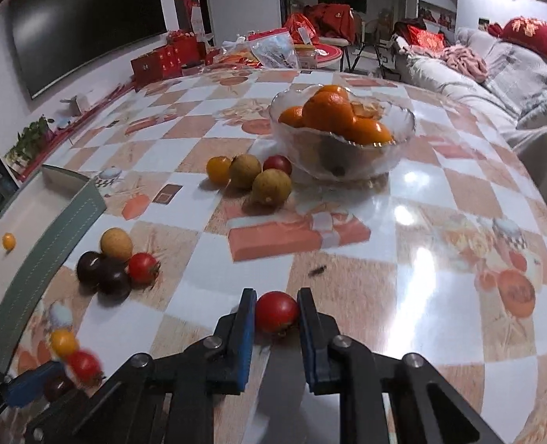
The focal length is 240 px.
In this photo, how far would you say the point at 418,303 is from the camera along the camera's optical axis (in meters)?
0.118

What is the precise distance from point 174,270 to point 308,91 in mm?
205

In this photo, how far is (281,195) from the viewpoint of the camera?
0.547ft

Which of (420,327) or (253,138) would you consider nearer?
(420,327)

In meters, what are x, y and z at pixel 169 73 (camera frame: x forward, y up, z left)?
(1.807, 1.417, 0.969)

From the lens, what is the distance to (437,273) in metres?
0.129

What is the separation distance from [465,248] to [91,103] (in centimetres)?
252.1

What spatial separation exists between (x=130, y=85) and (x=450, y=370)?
8.623ft

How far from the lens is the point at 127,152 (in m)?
0.264

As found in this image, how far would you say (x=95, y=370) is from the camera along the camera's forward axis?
9.4 centimetres

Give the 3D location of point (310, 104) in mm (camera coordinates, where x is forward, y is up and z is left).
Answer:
(168, 90, -28)

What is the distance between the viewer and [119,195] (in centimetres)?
20.6

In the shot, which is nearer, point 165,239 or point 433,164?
point 165,239

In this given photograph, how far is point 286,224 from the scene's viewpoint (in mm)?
164

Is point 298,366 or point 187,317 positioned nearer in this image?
point 298,366

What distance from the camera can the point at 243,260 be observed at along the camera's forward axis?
0.148 m

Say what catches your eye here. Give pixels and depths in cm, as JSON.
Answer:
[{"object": "lone red tomato", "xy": [276, 312], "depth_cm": 10.7}]
